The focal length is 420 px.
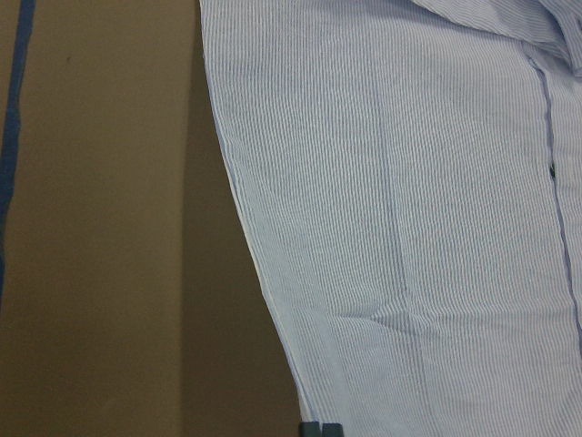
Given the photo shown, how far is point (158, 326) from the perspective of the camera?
0.839ft

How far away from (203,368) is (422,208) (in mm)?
181

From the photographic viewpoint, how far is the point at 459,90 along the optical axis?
1.073 ft

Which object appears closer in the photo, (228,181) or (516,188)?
(228,181)

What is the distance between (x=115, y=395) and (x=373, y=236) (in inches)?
7.33

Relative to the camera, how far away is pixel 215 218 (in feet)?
0.909

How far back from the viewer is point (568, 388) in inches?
11.28

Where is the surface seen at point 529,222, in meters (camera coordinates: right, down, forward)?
(0.175, 0.001, 0.311)

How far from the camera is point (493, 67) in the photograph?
0.334 m

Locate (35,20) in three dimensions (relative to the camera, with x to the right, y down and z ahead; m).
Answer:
(-0.178, -0.139, 0.292)

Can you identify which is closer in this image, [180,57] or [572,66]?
[180,57]

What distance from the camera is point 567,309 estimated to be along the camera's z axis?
0.300 meters

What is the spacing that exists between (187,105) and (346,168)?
119mm

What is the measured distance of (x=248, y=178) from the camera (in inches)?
11.22

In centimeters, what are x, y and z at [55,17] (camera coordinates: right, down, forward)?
(-16.6, -14.2, 29.5)

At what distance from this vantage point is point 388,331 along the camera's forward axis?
27.4 centimetres

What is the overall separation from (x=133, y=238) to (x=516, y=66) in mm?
320

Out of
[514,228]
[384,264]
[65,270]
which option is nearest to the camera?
[65,270]

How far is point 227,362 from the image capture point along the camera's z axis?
257 mm

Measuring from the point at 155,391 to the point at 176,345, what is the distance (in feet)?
0.091

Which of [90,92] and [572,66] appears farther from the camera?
[572,66]

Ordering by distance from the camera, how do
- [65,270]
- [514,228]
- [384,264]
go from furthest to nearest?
1. [514,228]
2. [384,264]
3. [65,270]

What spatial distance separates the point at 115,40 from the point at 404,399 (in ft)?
1.018
